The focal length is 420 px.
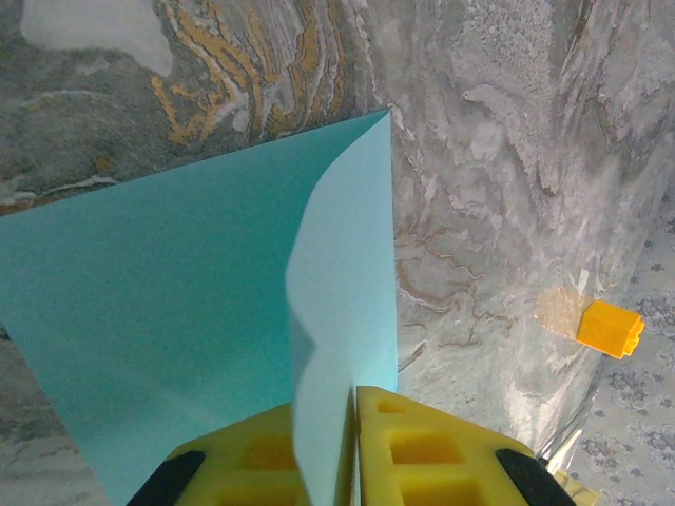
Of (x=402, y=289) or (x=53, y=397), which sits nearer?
(x=53, y=397)

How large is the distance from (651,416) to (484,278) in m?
0.562

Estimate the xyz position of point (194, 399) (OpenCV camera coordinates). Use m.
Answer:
(-0.035, 0.035, 0.098)

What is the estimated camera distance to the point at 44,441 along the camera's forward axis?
0.079 metres

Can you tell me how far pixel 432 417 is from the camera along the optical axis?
7.4 cm

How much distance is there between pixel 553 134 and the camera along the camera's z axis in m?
0.201

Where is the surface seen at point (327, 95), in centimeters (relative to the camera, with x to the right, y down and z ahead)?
(-0.4, -3.8, 10.0)

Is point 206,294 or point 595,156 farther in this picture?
point 595,156

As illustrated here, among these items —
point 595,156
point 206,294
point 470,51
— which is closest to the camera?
point 206,294

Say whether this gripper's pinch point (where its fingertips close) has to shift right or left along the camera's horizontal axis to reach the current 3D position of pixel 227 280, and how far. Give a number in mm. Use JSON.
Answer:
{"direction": "left", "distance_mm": 28}

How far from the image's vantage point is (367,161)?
11.5 cm

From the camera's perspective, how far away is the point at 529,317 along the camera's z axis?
0.268m

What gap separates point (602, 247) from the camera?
348mm

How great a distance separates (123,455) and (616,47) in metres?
0.288

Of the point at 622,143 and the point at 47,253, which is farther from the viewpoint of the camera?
the point at 622,143

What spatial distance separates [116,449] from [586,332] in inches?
15.78

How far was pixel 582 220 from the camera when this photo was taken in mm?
282

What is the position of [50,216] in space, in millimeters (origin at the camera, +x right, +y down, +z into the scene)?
(-48, -6, 67)

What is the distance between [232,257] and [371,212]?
0.046 meters

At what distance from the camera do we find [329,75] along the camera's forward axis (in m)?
0.098

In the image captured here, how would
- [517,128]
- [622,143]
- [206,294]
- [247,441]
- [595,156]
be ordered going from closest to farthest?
[247,441] → [206,294] → [517,128] → [595,156] → [622,143]

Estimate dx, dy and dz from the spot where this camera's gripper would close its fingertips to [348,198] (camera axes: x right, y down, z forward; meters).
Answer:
(0.000, -0.050, 0.021)

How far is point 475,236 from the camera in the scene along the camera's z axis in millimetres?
177

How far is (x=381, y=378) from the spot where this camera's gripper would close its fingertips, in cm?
6.8

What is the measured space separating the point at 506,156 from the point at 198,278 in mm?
140

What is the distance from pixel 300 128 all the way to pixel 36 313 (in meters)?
0.064

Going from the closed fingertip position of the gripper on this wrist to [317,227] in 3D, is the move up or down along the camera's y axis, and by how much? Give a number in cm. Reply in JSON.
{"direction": "up", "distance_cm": 4.2}
